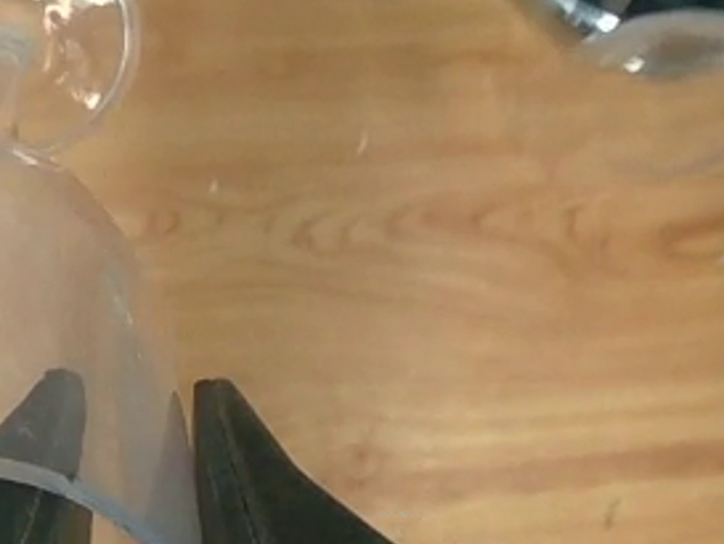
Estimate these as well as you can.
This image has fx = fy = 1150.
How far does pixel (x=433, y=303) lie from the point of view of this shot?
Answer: 49.4 cm
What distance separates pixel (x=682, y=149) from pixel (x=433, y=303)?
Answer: 12.5 cm
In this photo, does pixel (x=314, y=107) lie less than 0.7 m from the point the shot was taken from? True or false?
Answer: true
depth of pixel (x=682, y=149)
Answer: 51.6 cm
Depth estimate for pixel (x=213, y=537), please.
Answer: 9.6 cm
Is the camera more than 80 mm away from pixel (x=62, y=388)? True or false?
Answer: true
